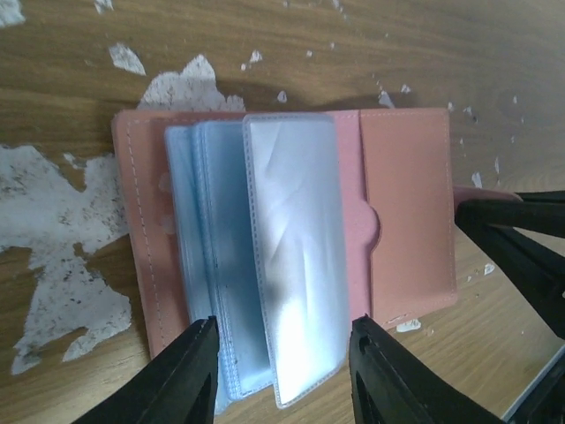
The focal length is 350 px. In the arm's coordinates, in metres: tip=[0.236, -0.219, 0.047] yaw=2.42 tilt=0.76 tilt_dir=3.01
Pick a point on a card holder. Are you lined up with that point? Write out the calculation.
Card holder: at (274, 286)
Where the gripper would land if lowered vertically: (244, 320)
Gap right in the image ≈ 0.005 m
Gap up in the image ≈ 0.012 m
Image right, in the arm's axes = (cos(yaw), sin(yaw)) = (cos(2.42), sin(2.42)) = (-0.751, 0.661)
Image up, in the arm's axes = (-sin(yaw), cos(yaw)) = (-0.661, -0.751)
Move = gap right × image right + gap up × image up = 0.005 × (-0.751, 0.661) + 0.012 × (-0.661, -0.751) = (-0.012, -0.006) m
Target = tip + move = (0.236, -0.219) + (-0.012, -0.006) = (0.224, -0.225) m
Length of the move = √((-0.012)² + (-0.006)²) = 0.013 m
Lined up (within 0.02 m)? 0.013 < 0.02, so yes
